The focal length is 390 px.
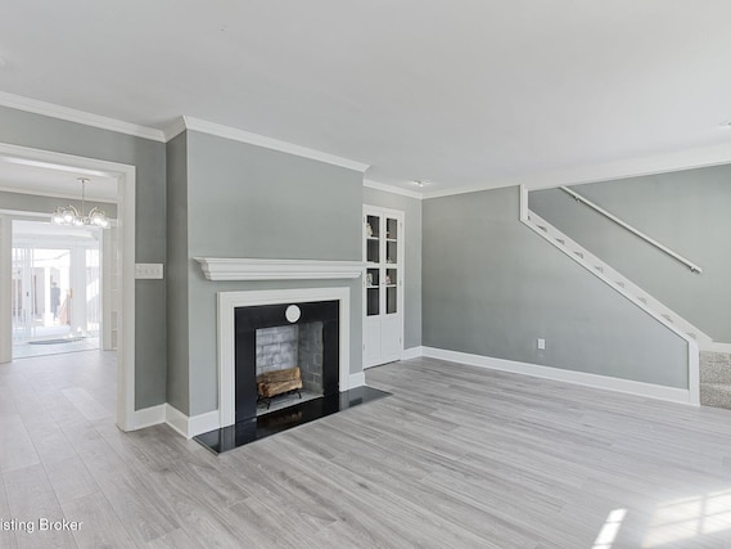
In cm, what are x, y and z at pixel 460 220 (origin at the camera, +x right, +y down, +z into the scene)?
(138, -79, 577)

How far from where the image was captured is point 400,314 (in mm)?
5758

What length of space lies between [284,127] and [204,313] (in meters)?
1.71

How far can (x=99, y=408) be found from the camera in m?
3.76

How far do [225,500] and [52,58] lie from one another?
275 centimetres

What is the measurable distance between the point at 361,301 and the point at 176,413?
7.41 feet

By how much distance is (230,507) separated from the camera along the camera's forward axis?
2202 mm

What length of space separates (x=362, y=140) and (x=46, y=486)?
138 inches

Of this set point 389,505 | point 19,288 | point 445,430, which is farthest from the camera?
point 19,288

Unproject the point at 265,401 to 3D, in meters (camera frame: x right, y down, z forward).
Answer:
(-1.00, 1.27, 3.85)

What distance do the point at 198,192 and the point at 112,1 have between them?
61.5 inches

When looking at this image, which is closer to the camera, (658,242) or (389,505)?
(389,505)

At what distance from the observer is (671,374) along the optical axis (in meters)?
4.21

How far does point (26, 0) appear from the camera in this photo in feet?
5.59

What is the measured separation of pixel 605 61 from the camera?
2.32m

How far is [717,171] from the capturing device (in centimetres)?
491

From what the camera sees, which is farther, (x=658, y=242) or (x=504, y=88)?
(x=658, y=242)

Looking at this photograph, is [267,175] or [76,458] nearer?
[76,458]

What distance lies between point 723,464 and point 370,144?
3717mm

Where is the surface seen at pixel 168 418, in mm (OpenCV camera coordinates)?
(-1737, 1269, 3372)

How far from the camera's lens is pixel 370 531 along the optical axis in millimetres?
2028

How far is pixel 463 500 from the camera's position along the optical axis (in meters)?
2.33

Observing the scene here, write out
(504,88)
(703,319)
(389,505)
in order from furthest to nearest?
1. (703,319)
2. (504,88)
3. (389,505)
